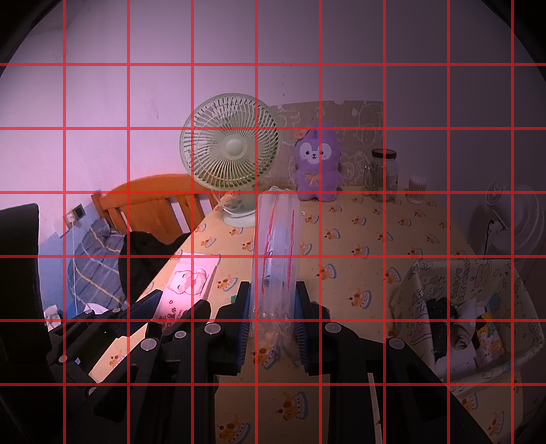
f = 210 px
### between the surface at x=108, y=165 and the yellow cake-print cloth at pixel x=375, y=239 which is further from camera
the surface at x=108, y=165

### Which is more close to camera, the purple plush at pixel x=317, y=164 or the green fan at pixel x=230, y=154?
the green fan

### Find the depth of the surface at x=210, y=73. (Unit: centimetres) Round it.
roughly 51 cm

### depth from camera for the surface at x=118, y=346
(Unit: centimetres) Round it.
roughly 26 cm

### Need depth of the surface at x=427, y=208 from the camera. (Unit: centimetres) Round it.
roughly 46 cm

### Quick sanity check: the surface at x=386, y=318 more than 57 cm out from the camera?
no

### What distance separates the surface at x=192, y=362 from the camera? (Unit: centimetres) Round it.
roughly 6 cm

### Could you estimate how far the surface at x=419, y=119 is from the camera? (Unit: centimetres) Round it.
roughly 45 cm

